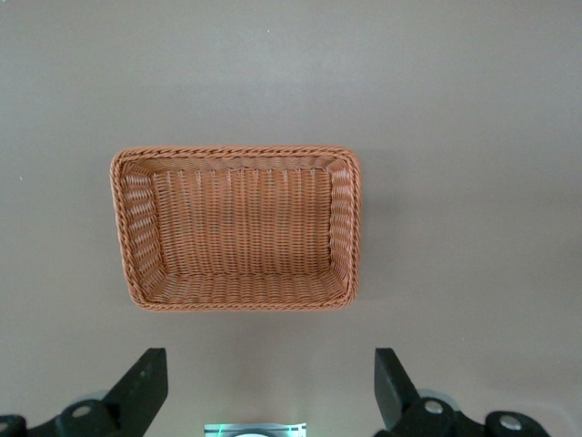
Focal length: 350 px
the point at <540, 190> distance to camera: 55 cm
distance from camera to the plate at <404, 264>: not in the image
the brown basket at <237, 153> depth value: 47 cm
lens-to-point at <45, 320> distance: 60 cm
